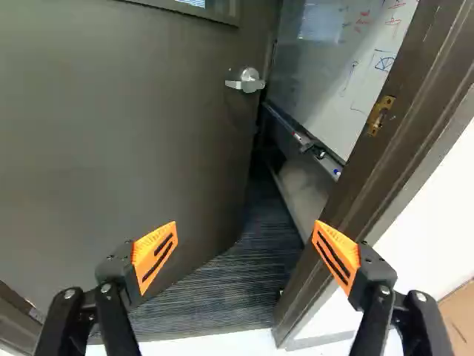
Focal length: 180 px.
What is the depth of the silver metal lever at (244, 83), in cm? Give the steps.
Physical span ≈ 8.0 cm
Endpoints: (239, 75), (251, 93)
Span in the image = √((251 − 239)² + (93 − 75)²) = 22 px
Depth = focal length × physical span ÷ span in the image = 180 × 8.0 ÷ 22 = 65.5 cm
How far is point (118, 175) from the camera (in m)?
0.515
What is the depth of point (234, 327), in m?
0.861
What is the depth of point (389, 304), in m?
0.095
